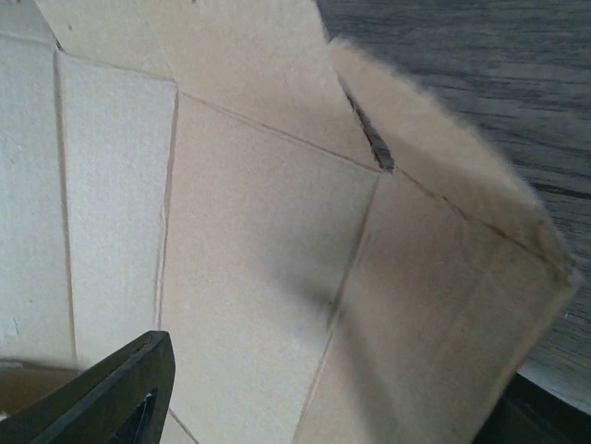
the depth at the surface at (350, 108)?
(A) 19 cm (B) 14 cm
(B) 14 cm

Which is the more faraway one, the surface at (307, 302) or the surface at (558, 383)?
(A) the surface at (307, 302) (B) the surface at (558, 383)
(A) the surface at (307, 302)

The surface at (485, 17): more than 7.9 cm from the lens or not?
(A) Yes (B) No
(A) Yes

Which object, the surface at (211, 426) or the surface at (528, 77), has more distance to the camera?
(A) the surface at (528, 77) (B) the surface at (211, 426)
(B) the surface at (211, 426)

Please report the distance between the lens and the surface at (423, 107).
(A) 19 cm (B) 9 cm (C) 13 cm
(C) 13 cm

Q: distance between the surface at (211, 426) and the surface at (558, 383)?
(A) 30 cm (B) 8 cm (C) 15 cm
(C) 15 cm

